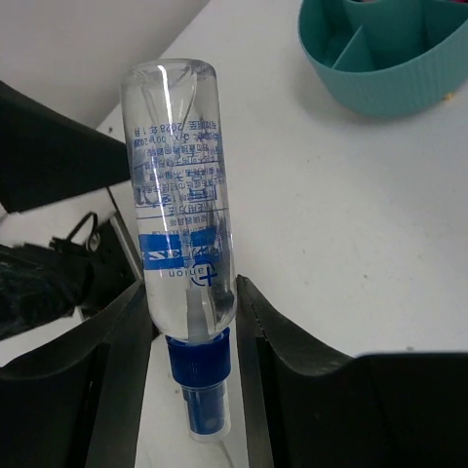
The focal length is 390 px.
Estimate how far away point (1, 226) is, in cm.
74.8
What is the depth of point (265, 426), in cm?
7.0
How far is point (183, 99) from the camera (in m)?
0.115
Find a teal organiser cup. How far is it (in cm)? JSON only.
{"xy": [387, 58], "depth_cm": 33.7}
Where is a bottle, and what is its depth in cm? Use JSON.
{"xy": [171, 106], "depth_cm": 11.5}
